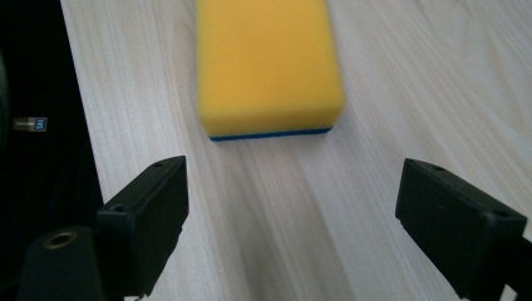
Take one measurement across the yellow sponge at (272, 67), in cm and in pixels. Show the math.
Physical size: about 6.8 cm
Edge pixels: (197, 70), (337, 65)
Size in pixels = sqrt((337 - 197)^2 + (70 - 65)^2) = 140 px
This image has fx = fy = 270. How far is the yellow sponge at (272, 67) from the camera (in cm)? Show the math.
Distance = focal length * physical size / size in pixels = 270 * 6.8 / 140 = 13.1 cm
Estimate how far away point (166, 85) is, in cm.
16.5
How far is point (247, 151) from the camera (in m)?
0.15
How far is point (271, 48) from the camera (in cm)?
13.4
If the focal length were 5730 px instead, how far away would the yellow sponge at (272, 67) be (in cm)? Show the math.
Distance = focal length * physical size / size in pixels = 5730 * 6.8 / 140 = 278.3 cm
